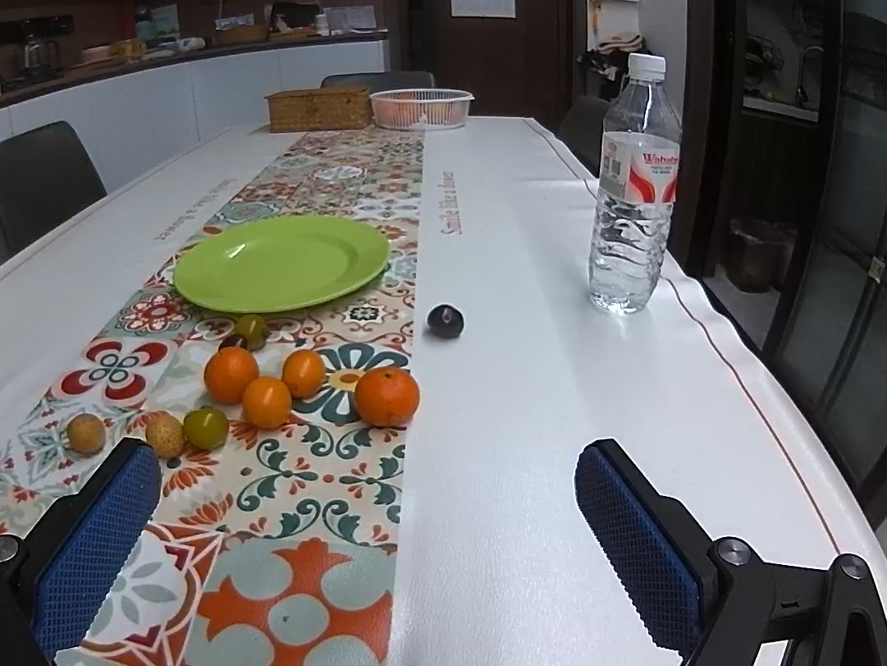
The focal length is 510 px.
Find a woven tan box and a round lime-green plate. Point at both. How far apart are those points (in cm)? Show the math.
Woven tan box: pixel (304, 108), depth ~ 121.0 cm
Round lime-green plate: pixel (299, 260), depth ~ 52.3 cm
Difference in the image plane ~ 43.5 cm
Depth difference = 121.0 - 52.3 = 68.7 cm
Distance = sqrt(difference in the image plane**2 + depth difference**2) = sqrt(43.5**2 + 68.7**2) = 81.3 cm
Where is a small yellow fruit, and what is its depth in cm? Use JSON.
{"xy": [166, 438], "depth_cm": 28.1}
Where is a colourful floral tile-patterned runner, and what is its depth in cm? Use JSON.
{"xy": [235, 649], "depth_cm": 18.0}
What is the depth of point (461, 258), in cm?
52.5
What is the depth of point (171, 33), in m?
2.247
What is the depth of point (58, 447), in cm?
29.5
